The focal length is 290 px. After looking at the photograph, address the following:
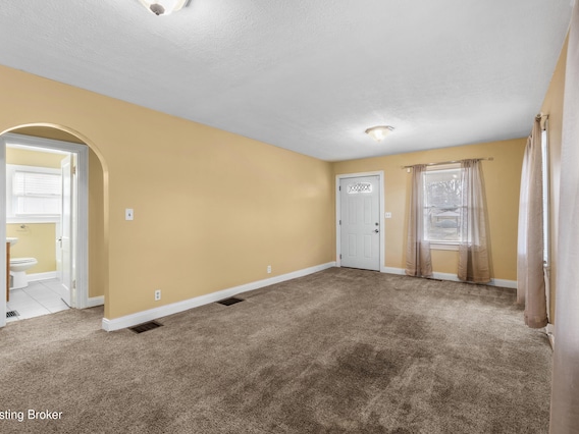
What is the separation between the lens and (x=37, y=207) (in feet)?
18.0

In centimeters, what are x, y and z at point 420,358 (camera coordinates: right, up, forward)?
(114, -124, 264)

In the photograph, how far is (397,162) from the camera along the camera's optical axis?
624 cm

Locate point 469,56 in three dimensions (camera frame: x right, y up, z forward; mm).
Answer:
(1468, 1318, 2485)

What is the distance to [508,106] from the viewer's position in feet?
11.8

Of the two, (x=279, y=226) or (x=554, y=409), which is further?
(x=279, y=226)

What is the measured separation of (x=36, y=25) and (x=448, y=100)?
3.81 metres

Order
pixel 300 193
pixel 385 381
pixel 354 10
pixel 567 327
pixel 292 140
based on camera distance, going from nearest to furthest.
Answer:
pixel 567 327 → pixel 354 10 → pixel 385 381 → pixel 292 140 → pixel 300 193

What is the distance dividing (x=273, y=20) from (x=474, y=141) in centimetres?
463

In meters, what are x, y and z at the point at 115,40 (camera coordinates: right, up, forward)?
(-1.29, 1.31, 2.11)

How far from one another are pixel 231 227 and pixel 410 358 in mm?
2973

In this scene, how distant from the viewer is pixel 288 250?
5.78 metres

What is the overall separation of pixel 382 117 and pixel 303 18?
2.30 meters

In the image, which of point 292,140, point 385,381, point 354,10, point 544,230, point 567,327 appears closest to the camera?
point 567,327

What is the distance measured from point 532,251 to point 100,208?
17.4 feet

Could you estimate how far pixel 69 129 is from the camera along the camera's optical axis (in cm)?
284

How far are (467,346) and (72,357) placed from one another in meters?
3.63

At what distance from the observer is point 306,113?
3.77m

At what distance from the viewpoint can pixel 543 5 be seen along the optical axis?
6.24 feet

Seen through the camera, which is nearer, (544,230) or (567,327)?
(567,327)

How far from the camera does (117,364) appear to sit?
94.8 inches

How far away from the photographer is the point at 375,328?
3309mm

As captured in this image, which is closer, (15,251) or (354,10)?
(354,10)
